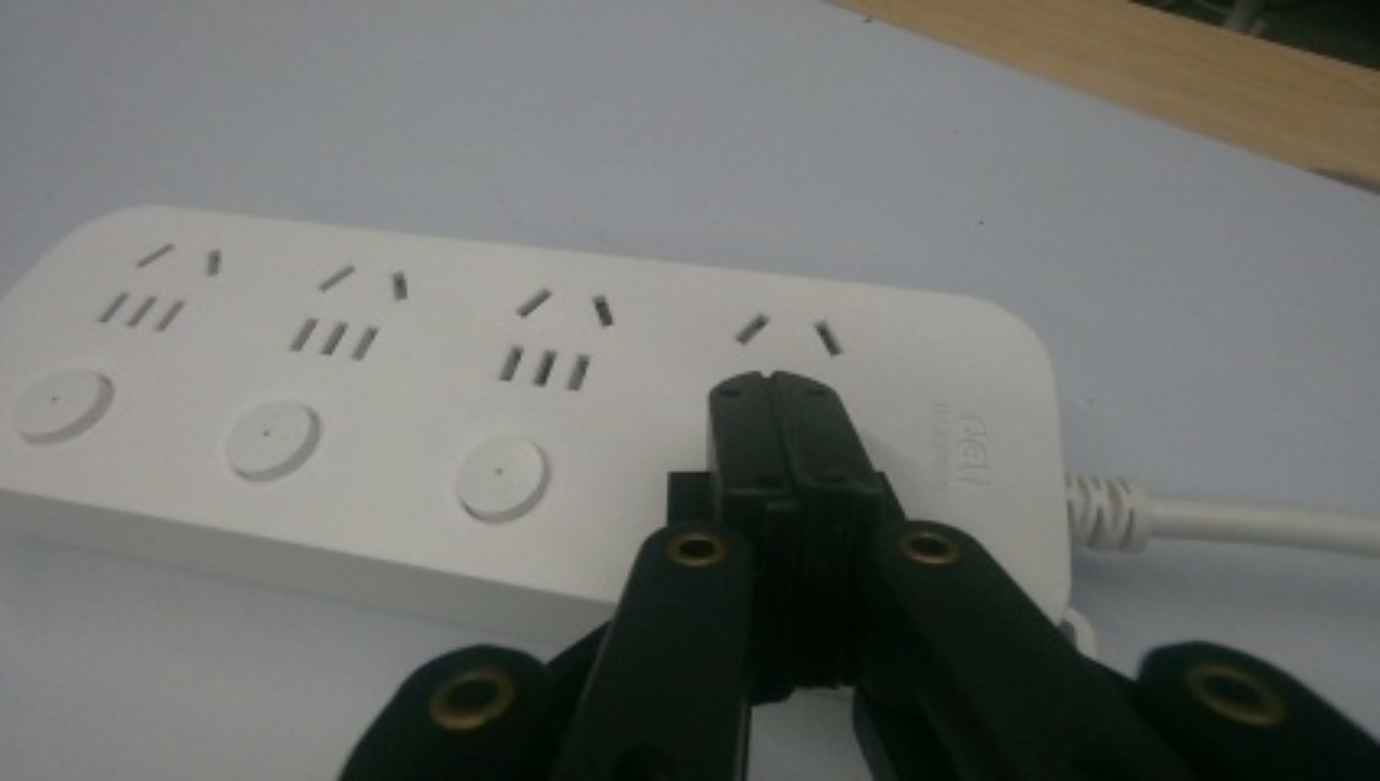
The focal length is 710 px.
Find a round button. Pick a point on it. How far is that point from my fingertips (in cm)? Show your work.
Where the fingertips would meet: pixel (745, 431), depth ≈ 11.2 cm
Round button: pixel (499, 483), depth ≈ 11.2 cm
Forward = object depth - fingertip depth = 11.2 - 11.2 = 0.0 cm
Right of the fingertips ≈ -3.9 cm
Down from the fingertips ≈ 0.8 cm
Total distance = sqrt(forward^2 + right^2 + down^2) = sqrt(0.0^2 + (-3.9)^2 + 0.8^2) = 4.0 cm
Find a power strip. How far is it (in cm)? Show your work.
Location: (375, 418)
Opposite edges: (515, 628), (556, 253)
Size in the image = sqrt((556 - 515)^2 + (628 - 253)^2) = 377 px
Real size ≈ 7.1 cm
Depth = focal length * real size / size in the image = 710 * 7.1 / 377 = 13.4 cm
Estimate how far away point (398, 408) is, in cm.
12.3
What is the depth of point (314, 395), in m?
0.125
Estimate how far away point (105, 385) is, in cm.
12.8
